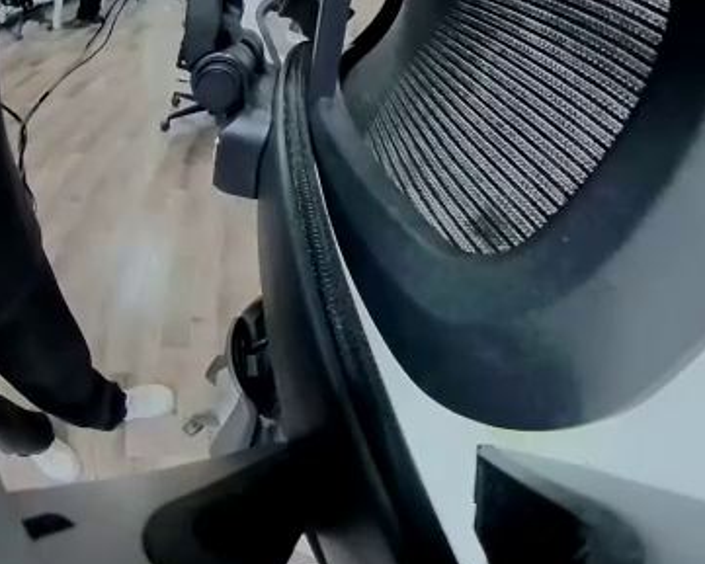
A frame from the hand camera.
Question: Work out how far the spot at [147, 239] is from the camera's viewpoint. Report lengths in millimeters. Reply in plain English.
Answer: In camera coordinates, the spot at [147, 239] has a depth of 1145 millimeters.

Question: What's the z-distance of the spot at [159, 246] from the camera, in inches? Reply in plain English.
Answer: The camera is separated from the spot at [159, 246] by 45.3 inches.

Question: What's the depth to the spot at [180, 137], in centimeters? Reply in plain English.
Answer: Relative to the camera, the spot at [180, 137] sits at a depth of 158.6 centimeters.

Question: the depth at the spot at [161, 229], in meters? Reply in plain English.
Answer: The depth of the spot at [161, 229] is 1.202 meters.

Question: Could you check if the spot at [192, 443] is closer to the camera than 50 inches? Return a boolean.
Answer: true

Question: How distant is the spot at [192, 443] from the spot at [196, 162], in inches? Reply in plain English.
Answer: The distance separating the spot at [196, 162] and the spot at [192, 443] is roughly 54.9 inches.

